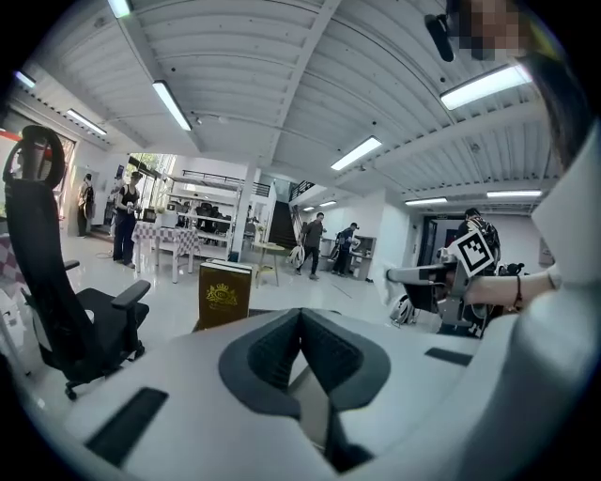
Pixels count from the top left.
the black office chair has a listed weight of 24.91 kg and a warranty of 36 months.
**Question:** depth of the spot at [194, 285]
A rough figure will do.
**Answer:** 1.7 metres.

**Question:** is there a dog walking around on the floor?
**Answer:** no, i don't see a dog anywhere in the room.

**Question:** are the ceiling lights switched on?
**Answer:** yes, they are

**Question:** Can you measure the book at [223, 295] to the spot at [194, 285]? A rough figure will do.
**Answer:** 1.9 metres.

**Question:** Which one is closer to the lens, the book at [223, 295] or the spot at [406, 207], in this image?
**Answer:** The book at [223, 295].

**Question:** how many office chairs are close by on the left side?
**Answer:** just one

**Question:** Tell which is farther away: the spot at [281, 149] or the spot at [383, 248].
**Answer:** The spot at [383, 248].

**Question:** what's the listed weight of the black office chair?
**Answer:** 24.91 kg

